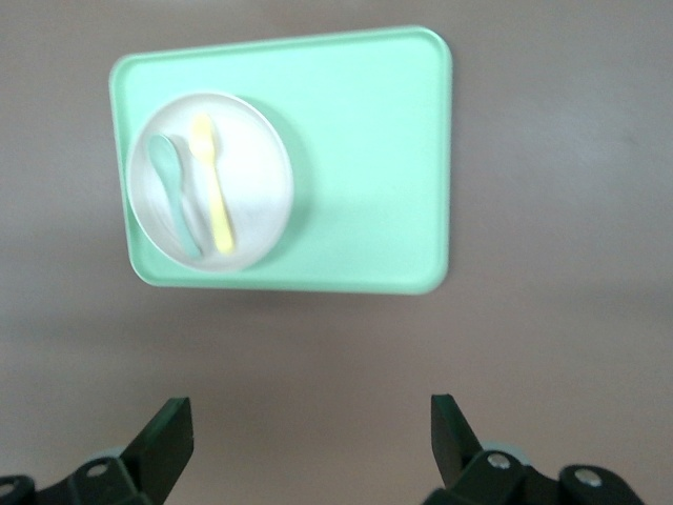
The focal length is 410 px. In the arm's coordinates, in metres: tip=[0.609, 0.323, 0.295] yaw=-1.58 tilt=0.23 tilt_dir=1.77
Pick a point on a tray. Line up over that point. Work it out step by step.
Tray: at (355, 104)
Where the gripper would land: (386, 267)
Offset right in the picture ≈ -0.034 m
Offset up in the picture ≈ 0.169 m
Picture right, in the arm's axes = (cos(yaw), sin(yaw)) = (cos(-1.58), sin(-1.58)) = (-0.009, -1.000)
Picture up, in the arm's axes = (-sin(yaw), cos(yaw)) = (1.000, -0.009)
Move = offset right * picture right + offset up * picture up = -0.034 * (-0.009, -1.000) + 0.169 * (1.000, -0.009) = (0.169, 0.032) m
Goal = tip + move = (0.609, 0.323) + (0.169, 0.032) = (0.778, 0.355) m
Distance to move = sqrt(0.169^2 + 0.032^2) = 0.172 m
Lined up already (within 0.02 m)? 0.172 >= 0.02, so no
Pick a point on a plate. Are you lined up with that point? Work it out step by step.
Plate: at (253, 167)
Where the gripper would land: (386, 267)
Offset right in the picture ≈ -0.145 m
Offset up in the picture ≈ 0.107 m
Picture right, in the arm's axes = (cos(yaw), sin(yaw)) = (cos(-1.58), sin(-1.58)) = (-0.009, -1.000)
Picture up, in the arm's axes = (-sin(yaw), cos(yaw)) = (1.000, -0.009)
Move = offset right * picture right + offset up * picture up = -0.145 * (-0.009, -1.000) + 0.107 * (1.000, -0.009) = (0.108, 0.144) m
Goal = tip + move = (0.609, 0.323) + (0.108, 0.144) = (0.717, 0.467) m
Distance to move = sqrt(0.108^2 + 0.144^2) = 0.180 m
Lined up (within 0.02 m)? 0.180 >= 0.02, so no
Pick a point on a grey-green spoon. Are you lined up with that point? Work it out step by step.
Grey-green spoon: at (162, 153)
Where the gripper would land: (386, 267)
Offset right in the picture ≈ -0.241 m
Offset up in the picture ≈ 0.124 m
Picture right, in the arm's axes = (cos(yaw), sin(yaw)) = (cos(-1.58), sin(-1.58)) = (-0.009, -1.000)
Picture up, in the arm's axes = (-sin(yaw), cos(yaw)) = (1.000, -0.009)
Move = offset right * picture right + offset up * picture up = -0.241 * (-0.009, -1.000) + 0.124 * (1.000, -0.009) = (0.126, 0.240) m
Goal = tip + move = (0.609, 0.323) + (0.126, 0.240) = (0.735, 0.563) m
Distance to move = sqrt(0.126^2 + 0.240^2) = 0.271 m
Lined up (within 0.02 m)? 0.271 >= 0.02, so no
